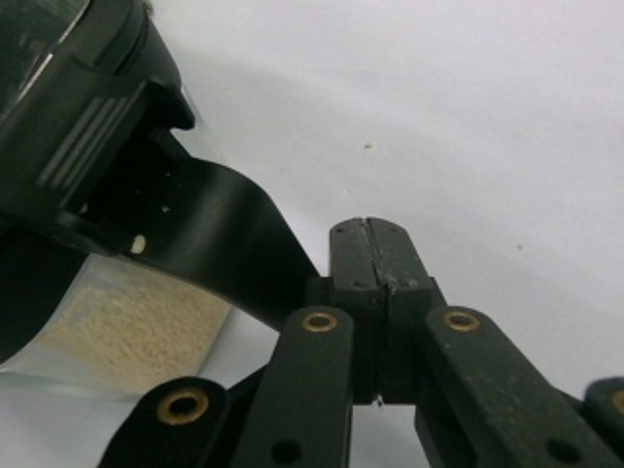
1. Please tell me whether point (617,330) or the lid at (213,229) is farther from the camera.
Point (617,330).
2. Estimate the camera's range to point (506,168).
Roughly 14.2 cm.
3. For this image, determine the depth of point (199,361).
Roughly 13.2 cm.
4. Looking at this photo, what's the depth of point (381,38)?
Roughly 17.9 cm.
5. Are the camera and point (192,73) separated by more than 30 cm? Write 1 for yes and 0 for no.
0
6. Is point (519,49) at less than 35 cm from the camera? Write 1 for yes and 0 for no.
1
